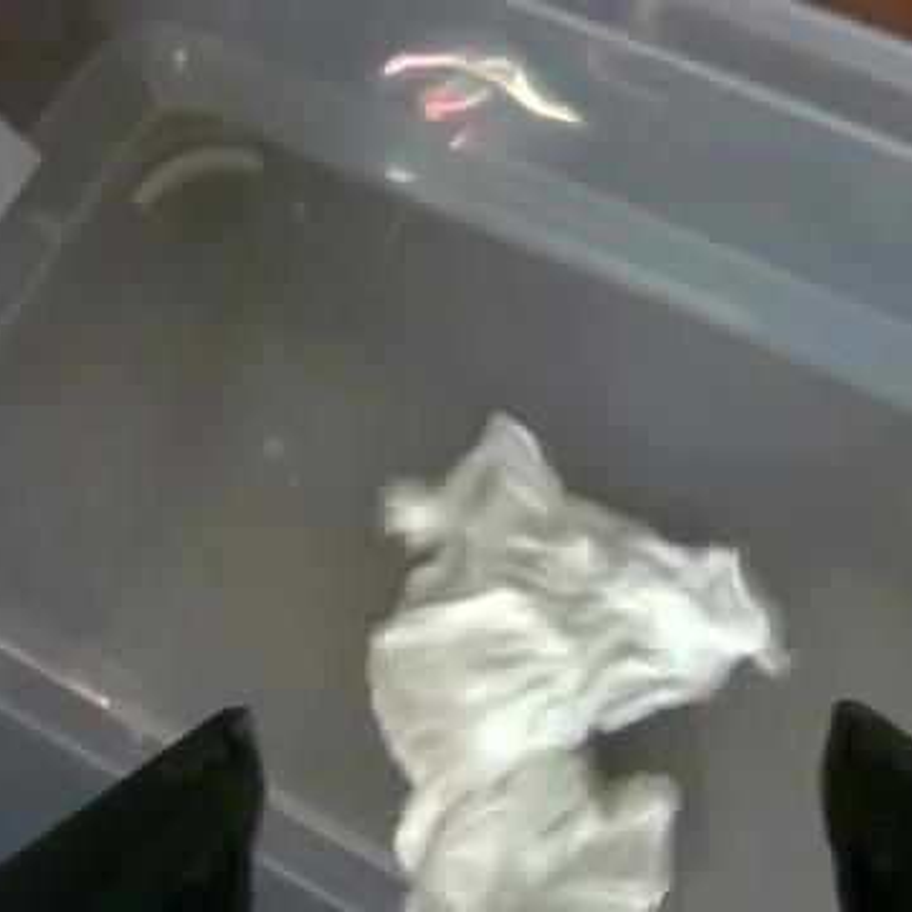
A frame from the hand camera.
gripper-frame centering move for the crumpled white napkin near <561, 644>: Right: 0.003 metres / down: 0.047 metres.
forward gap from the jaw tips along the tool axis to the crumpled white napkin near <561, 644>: 0.077 metres.
